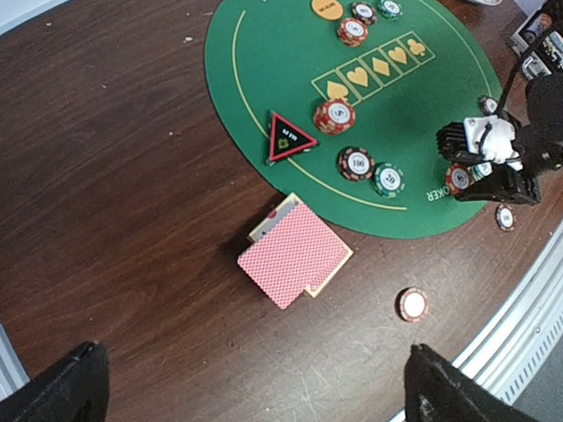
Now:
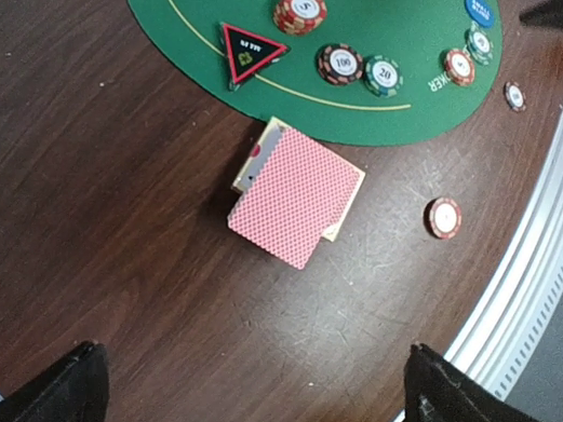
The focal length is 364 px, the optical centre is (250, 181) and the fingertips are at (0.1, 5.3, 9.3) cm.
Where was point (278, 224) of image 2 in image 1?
[274, 271]
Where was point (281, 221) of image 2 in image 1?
[277, 269]
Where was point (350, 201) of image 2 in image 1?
[335, 270]
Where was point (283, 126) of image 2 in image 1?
[298, 201]
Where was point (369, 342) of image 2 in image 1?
[325, 389]
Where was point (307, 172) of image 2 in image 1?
[306, 238]
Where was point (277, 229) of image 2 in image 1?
[272, 274]
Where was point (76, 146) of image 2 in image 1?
[139, 173]
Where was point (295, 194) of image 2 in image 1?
[293, 252]
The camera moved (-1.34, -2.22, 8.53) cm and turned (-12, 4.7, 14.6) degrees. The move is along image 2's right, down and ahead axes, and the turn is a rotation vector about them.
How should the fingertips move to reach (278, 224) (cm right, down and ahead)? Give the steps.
Match in image 1: (274, 271)
Lens distortion: small
Without the rotation = (274, 271) rotated by (12, -4.7, -14.6) degrees = (256, 189)
Parallax in y = 189 - 224 = -35 px
Pixels from centre = 189 - 181 = 8 px
Depth = (focal length * move down - pixels from centre * move ahead) / parallax = (364 * (-2.22) - 8 * 8.53) / (-35) = (-808.08 - 68.24) / (-35) = -876.32 / (-35) = 25.0 cm
Right of the camera = (x - centre x) * depth / focal length = (278 - 250) * 25.0 / 364 = 1.9 cm
Down from the camera = (y - centre y) * depth / focal length = (224 - 181) * 25.0 / 364 = 3.0 cm
Offset = (right, down, depth) - fingertips = (1.9, 3.0, 25.0) - (0.1, 5.3, 9.3) = (1.8, -2.3, 15.7) cm
Between the fingers? no
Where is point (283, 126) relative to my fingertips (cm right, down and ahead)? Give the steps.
Match in image 1: (298, 201)
Lens distortion: small
Without the rotation = (298, 201) rotated by (12, -4.7, -14.6) degrees = (262, 116)
Parallax in x = 262 - 283 = -21 px
Pixels from centre = 262 - 250 = 12 px
Depth = (focal length * move right - pixels from centre * move ahead) / parallax = (364 * (-1.34) - 12 * 8.53) / (-21) = (-487.76 - 102.36) / (-21) = -590.12 / (-21) = 28.1 cm
Right of the camera = (x - centre x) * depth / focal length = (283 - 250) * 28.1 / 364 = 2.5 cm
Down from the camera = (y - centre y) * depth / focal length = (126 - 181) * 28.1 / 364 = -4.2 cm
Offset = (right, down, depth) - fingertips = (2.5, -4.2, 28.1) - (0.1, 5.3, 9.3) = (2.4, -9.5, 18.8) cm
Between the fingers? no
